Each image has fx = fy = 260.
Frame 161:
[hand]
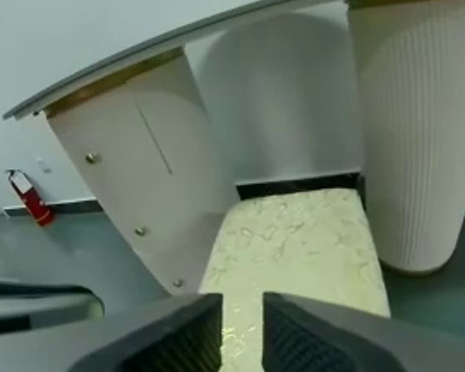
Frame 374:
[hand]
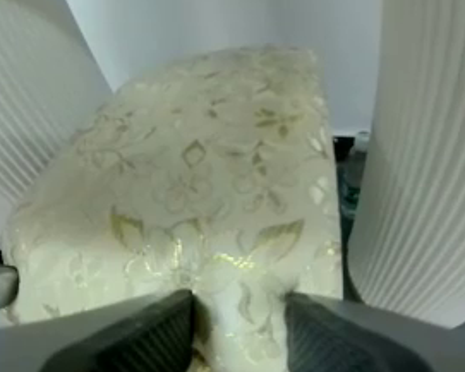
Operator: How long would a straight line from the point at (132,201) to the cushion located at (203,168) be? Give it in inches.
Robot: 1.8 in
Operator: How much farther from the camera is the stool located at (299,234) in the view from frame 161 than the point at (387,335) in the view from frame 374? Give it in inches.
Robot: 12.2 in
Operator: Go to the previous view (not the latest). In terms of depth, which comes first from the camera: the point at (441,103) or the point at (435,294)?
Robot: the point at (441,103)
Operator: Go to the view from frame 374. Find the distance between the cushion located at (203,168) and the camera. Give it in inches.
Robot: 5.8 in
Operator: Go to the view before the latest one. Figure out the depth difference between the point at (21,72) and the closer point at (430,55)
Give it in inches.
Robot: 28.4 in
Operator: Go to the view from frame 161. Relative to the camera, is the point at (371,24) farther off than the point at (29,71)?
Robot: no
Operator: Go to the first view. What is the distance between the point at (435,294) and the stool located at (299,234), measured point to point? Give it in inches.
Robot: 20.9 in
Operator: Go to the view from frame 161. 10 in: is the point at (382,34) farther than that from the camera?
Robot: yes
